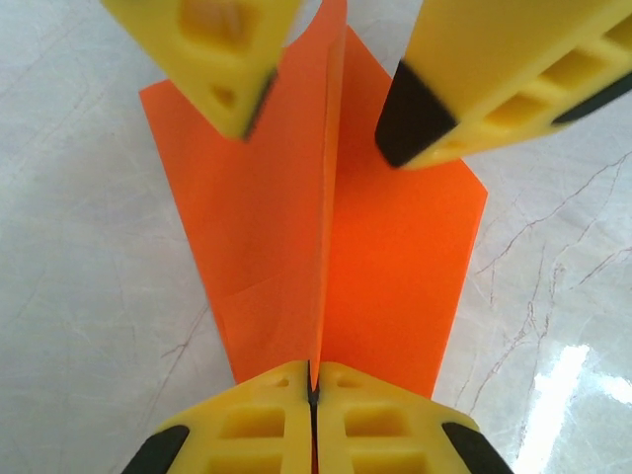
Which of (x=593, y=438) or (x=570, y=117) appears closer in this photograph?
(x=570, y=117)

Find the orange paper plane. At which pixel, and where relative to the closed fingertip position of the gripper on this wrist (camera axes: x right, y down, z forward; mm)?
(395,267), offset (27, -26, 33)

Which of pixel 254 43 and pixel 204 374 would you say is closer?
pixel 254 43

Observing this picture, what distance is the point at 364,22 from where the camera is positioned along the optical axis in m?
0.173

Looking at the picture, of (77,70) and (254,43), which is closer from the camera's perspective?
(254,43)

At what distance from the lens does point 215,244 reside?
0.130m

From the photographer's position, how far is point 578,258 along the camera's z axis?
129 mm

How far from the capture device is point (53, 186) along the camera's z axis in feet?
0.456

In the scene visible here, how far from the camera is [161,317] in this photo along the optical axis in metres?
0.121

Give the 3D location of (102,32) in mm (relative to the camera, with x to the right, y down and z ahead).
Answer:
(-92, -91, 170)

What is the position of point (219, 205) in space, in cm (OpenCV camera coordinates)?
(-3.2, -1.1, 13.5)

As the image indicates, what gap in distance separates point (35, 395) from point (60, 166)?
80 mm

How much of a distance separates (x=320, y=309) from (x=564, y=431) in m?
0.077

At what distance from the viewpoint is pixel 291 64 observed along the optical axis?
0.155 metres

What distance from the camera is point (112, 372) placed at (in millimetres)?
114

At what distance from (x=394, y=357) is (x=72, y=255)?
11.0 cm

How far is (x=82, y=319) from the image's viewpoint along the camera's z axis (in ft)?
0.395

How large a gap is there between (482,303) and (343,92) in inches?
3.76
